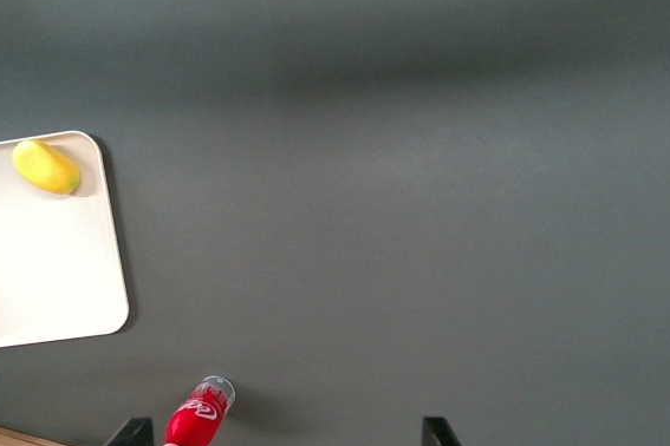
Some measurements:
Is the bottle at (194,422) within a radius of 10 inches around the gripper fingertips? Return a boolean.
false
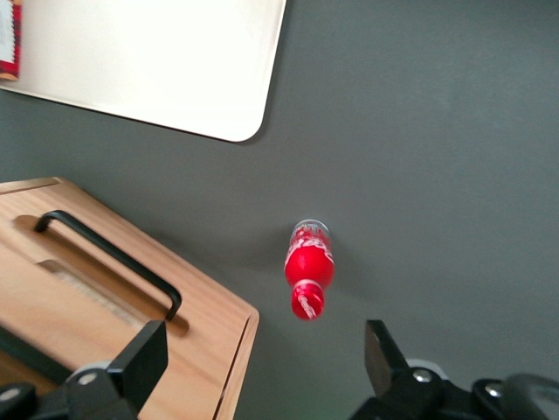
Is the bottle at (309,262) within a radius of 10 inches around the gripper fingertips? Return a boolean.
true
